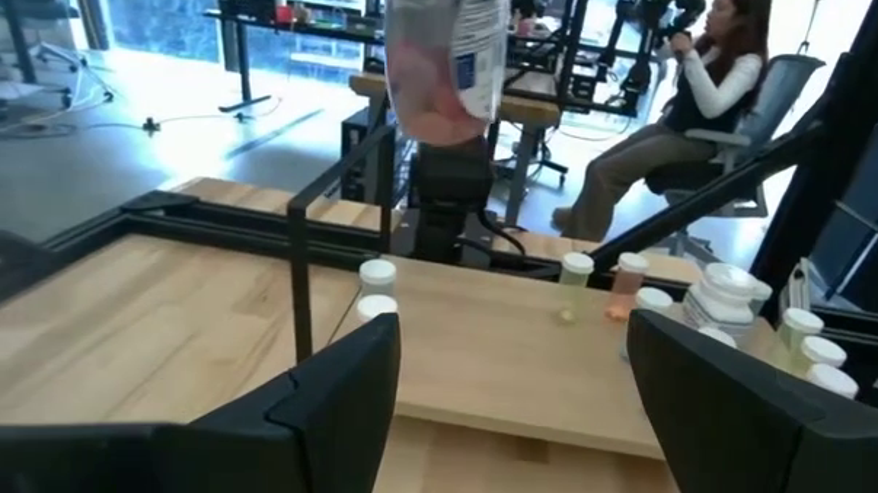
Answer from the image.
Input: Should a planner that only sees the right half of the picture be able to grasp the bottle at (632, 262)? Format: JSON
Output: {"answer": "yes"}
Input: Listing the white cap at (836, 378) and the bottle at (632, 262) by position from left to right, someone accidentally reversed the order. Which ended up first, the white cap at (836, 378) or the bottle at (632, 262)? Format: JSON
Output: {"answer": "the white cap"}
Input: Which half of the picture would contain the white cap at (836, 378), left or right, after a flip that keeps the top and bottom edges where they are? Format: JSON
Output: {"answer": "left"}
